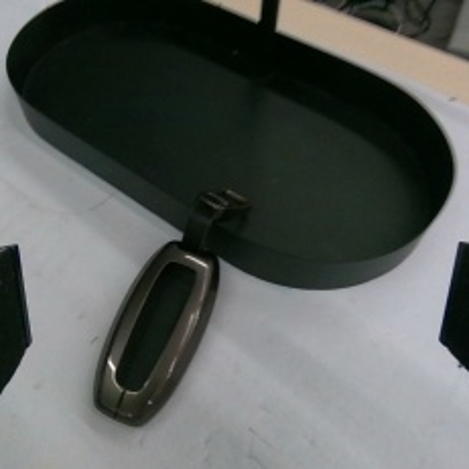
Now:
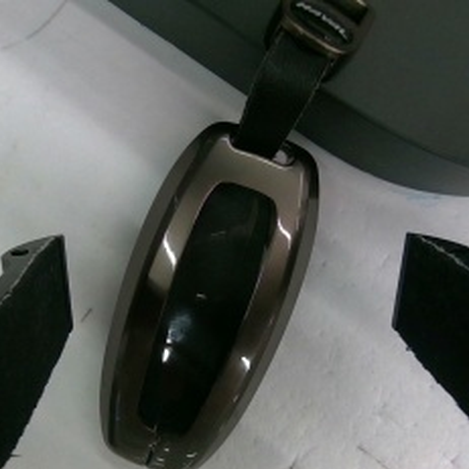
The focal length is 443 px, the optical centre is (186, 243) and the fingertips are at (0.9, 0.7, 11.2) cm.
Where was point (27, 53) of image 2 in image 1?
[87, 216]
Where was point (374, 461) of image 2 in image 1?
[259, 439]
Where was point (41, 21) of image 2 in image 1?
[97, 203]
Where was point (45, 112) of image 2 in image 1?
[91, 241]
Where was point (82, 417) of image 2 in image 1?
[80, 400]
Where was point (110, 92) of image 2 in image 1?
[125, 234]
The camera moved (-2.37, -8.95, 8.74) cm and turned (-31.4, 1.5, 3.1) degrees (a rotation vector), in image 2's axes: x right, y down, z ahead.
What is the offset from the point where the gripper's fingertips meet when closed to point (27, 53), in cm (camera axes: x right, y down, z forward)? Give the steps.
Same point in image 1: (87, 216)
Lens distortion: small
With the camera's turn undone = (87, 216) rotated by (31.4, -1.5, -3.1) degrees = (43, -59)
Parallax in y = -59 - 53 = -112 px
Pixels from centre = -59 - 243 = -302 px
Depth = (focal length * move down - pixels from centre * move ahead) / parallax = (443 * (-8.95) - (-302) * 8.74) / (-112) = (-3964.85 - (-2639.48)) / (-112) = -1325.37 / (-112) = 11.8 cm
Right of the camera = (x - centre x) * depth / focal length = (27 - 186) * 11.8 / 443 = -4.2 cm
Down from the camera = (y - centre y) * depth / focal length = (53 - 243) * 11.8 / 443 = -5.1 cm
Offset = (right, down, depth) - fingertips = (-4.2, -5.1, 11.8) - (0.9, 0.7, 11.2) = (-5.1, -5.8, 0.6) cm
Would the fingertips close on that exact spot? no
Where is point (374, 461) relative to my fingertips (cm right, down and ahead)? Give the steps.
Same point in image 1: (259, 439)
Lens distortion: small
With the camera's turn undone = (259, 439) rotated by (31.4, -1.5, -3.1) degrees = (245, 181)
Parallax in y = 181 - 461 = -280 px
Pixels from centre = 181 - 243 = -62 px
Depth = (focal length * move down - pixels from centre * move ahead) / parallax = (443 * (-8.95) - (-62) * 8.74) / (-280) = (-3964.85 - (-541.88)) / (-280) = -3422.97 / (-280) = 12.2 cm
Right of the camera = (x - centre x) * depth / focal length = (374 - 186) * 12.2 / 443 = 5.2 cm
Down from the camera = (y - centre y) * depth / focal length = (461 - 243) * 12.2 / 443 = 6.0 cm
Offset = (right, down, depth) - fingertips = (5.2, 6.0, 12.2) - (0.9, 0.7, 11.2) = (4.3, 5.3, 1.0) cm
Would the fingertips close on that exact spot? no
